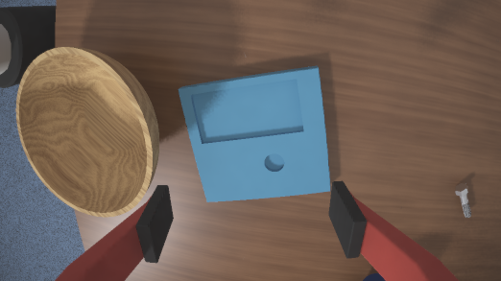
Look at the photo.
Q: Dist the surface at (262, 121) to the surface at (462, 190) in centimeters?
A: 20.1
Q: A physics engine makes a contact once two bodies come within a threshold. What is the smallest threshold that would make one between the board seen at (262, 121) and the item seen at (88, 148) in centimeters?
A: 2.3
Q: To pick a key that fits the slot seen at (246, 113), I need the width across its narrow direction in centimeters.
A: 4.2
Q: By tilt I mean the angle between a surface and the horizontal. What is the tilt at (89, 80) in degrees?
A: 47
